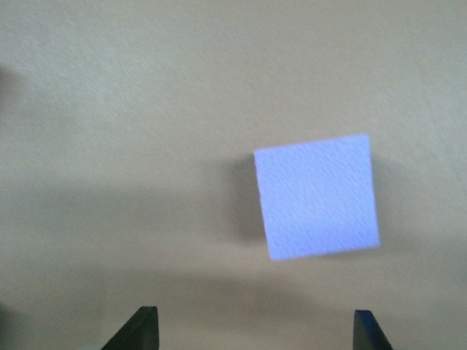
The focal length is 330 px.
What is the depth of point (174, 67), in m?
0.224
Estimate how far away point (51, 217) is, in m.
0.236
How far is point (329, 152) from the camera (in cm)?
16.9
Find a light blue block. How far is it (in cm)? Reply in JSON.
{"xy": [315, 184], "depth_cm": 17.0}
